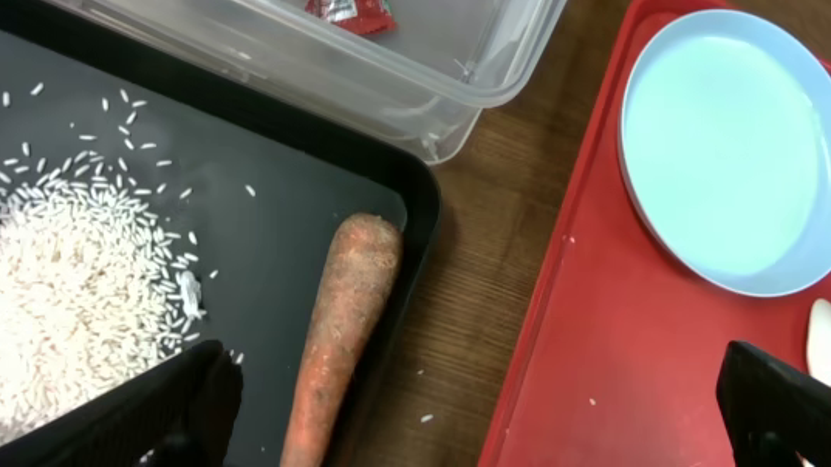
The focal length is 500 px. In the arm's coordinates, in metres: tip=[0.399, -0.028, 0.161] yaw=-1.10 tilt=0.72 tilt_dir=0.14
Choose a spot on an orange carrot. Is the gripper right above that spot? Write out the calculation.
Orange carrot: at (342, 328)
Spot straight below the gripper: (386, 326)
Gap right in the image: about -0.021 m
Gap up in the image: about -0.001 m
Image right, in the arm's axes = (cos(yaw), sin(yaw)) = (cos(-1.10), sin(-1.10)) = (0.454, -0.891)
Image up, in the arm's axes = (-sin(yaw), cos(yaw)) = (0.891, 0.454)
Move = gap right * image right + gap up * image up = -0.021 * (0.454, -0.891) + (-0.001) * (0.891, 0.454) = (-0.010, 0.018) m
New position = tip + move = (0.399, -0.028) + (-0.010, 0.018) = (0.389, -0.010) m
Distance to move = sqrt((-0.010)^2 + 0.018^2) = 0.021 m
Lined up (within 0.02 m)? 0.021 >= 0.02, so no
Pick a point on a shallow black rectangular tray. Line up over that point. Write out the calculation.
Shallow black rectangular tray: at (263, 173)
Spot straight below the gripper: (386, 326)
Gap right in the image: about -0.064 m
Gap up in the image: about 0.074 m
Image right, in the arm's axes = (cos(yaw), sin(yaw)) = (cos(-1.10), sin(-1.10)) = (0.454, -0.891)
Image up, in the arm's axes = (-sin(yaw), cos(yaw)) = (0.891, 0.454)
Move = gap right * image right + gap up * image up = -0.064 * (0.454, -0.891) + 0.074 * (0.891, 0.454) = (0.037, 0.091) m
New position = tip + move = (0.399, -0.028) + (0.037, 0.091) = (0.436, 0.063) m
Distance to move = sqrt(0.037^2 + 0.091^2) = 0.098 m
Lined up before moving (within 0.02 m)? 0.098 >= 0.02, so no
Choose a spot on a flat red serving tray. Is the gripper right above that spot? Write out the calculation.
Flat red serving tray: at (602, 361)
Spot straight below the gripper: (386, 326)
Gap right in the image: about 0.124 m
Gap up in the image: about -0.021 m
Image right, in the arm's axes = (cos(yaw), sin(yaw)) = (cos(-1.10), sin(-1.10)) = (0.454, -0.891)
Image up, in the arm's axes = (-sin(yaw), cos(yaw)) = (0.891, 0.454)
Move = gap right * image right + gap up * image up = 0.124 * (0.454, -0.891) + (-0.021) * (0.891, 0.454) = (0.038, -0.120) m
New position = tip + move = (0.399, -0.028) + (0.038, -0.120) = (0.437, -0.148) m
Distance to move = sqrt(0.038^2 + (-0.120)^2) = 0.126 m
Lined up (within 0.02 m)? 0.126 >= 0.02, so no
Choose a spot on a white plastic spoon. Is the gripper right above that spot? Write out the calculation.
White plastic spoon: at (827, 336)
Spot straight below the gripper: (386, 326)
Gap right in the image: about 0.283 m
Gap up in the image: about -0.010 m
Image right, in the arm's axes = (cos(yaw), sin(yaw)) = (cos(-1.10), sin(-1.10)) = (0.454, -0.891)
Image up, in the arm's axes = (-sin(yaw), cos(yaw)) = (0.891, 0.454)
Move = gap right * image right + gap up * image up = 0.283 * (0.454, -0.891) + (-0.010) * (0.891, 0.454) = (0.120, -0.257) m
New position = tip + move = (0.399, -0.028) + (0.120, -0.257) = (0.519, -0.285) m
Distance to move = sqrt(0.120^2 + (-0.257)^2) = 0.284 m
Lined up (within 0.02 m)? 0.284 >= 0.02, so no
